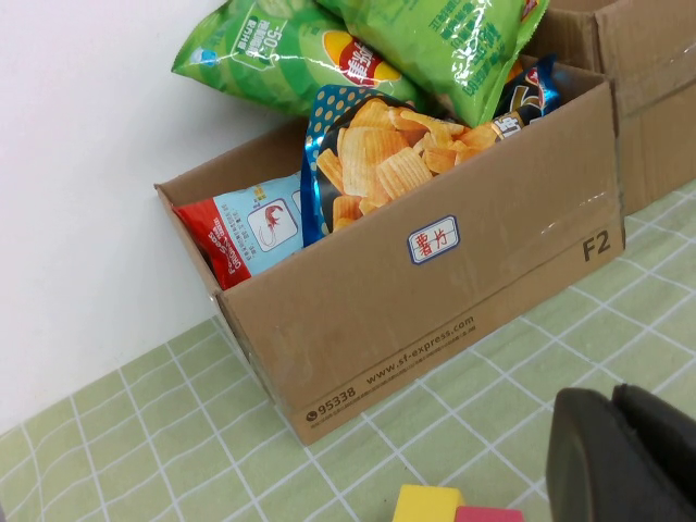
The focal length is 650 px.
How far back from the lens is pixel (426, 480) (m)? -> 0.433m
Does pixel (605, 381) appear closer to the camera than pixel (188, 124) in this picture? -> yep
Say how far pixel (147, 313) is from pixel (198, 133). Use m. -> 0.181m
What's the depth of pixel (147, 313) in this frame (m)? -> 0.626m
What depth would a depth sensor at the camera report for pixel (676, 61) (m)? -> 0.517m
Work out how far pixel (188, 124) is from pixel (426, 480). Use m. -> 0.345m
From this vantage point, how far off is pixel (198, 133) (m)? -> 0.567m
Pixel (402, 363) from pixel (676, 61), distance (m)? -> 0.319m
